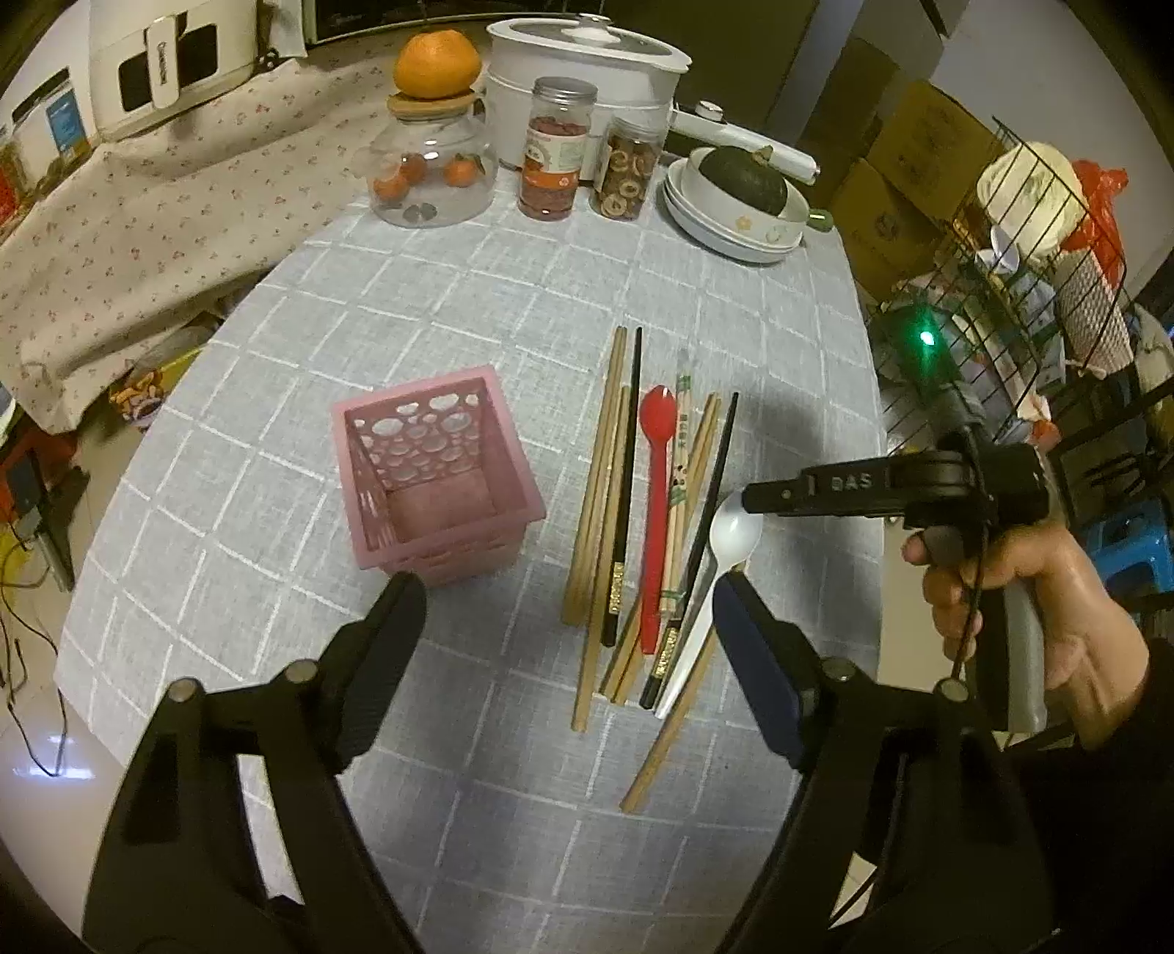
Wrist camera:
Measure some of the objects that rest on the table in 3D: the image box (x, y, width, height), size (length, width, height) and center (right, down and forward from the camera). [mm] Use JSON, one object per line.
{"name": "pink plastic basket", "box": [332, 365, 214, 221], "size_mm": [89, 75, 97], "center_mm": [-75, 7, 218]}

